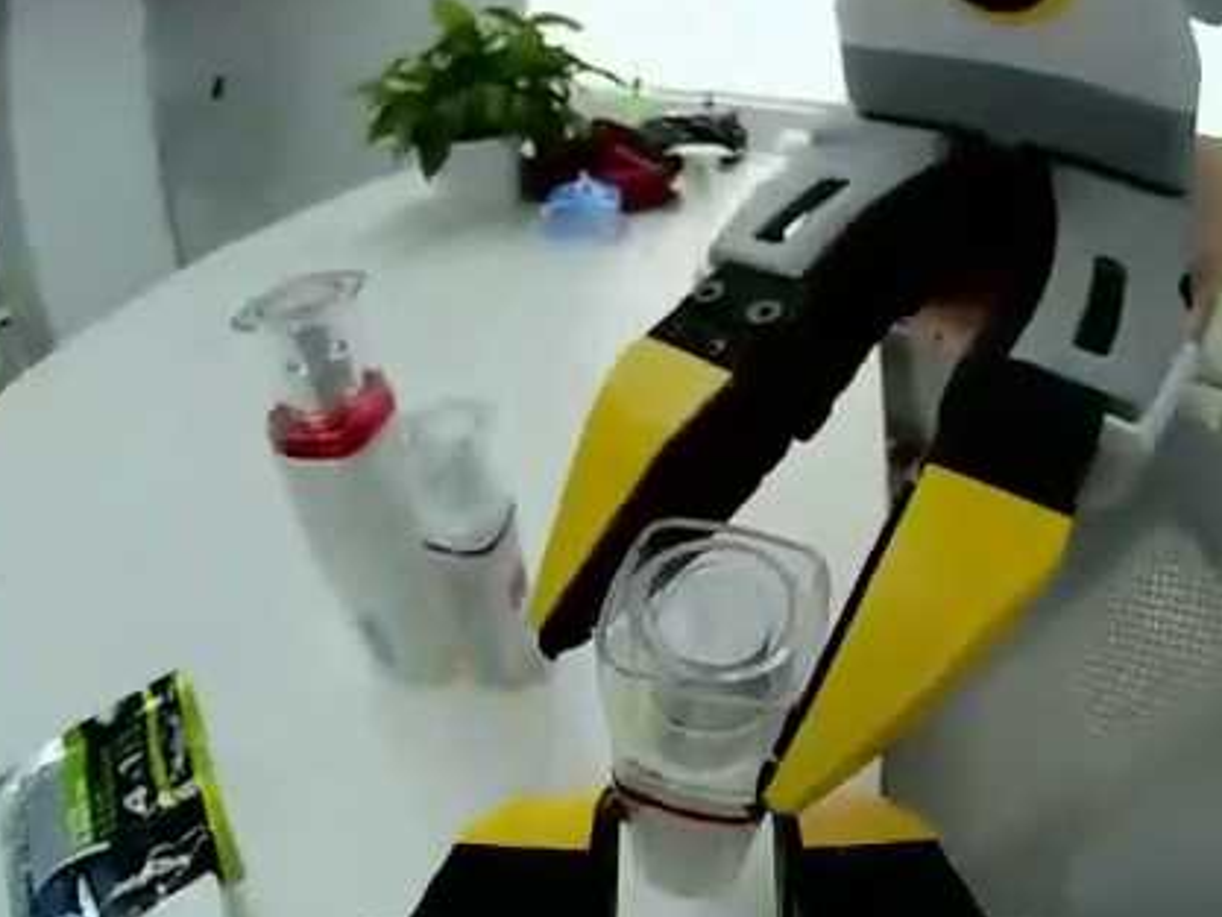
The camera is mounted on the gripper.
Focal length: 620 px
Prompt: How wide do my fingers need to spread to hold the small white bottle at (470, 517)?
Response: Roughly 2.9 centimeters.

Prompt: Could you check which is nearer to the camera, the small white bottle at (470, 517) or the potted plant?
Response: The small white bottle sits closer.

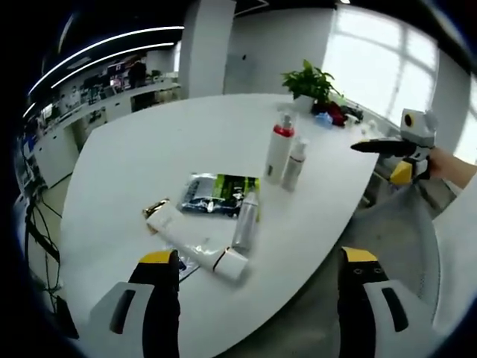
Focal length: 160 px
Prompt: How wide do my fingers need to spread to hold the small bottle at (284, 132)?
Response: Roughly 4.3 centimeters.

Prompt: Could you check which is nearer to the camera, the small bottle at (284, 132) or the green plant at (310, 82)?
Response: The small bottle sits closer.

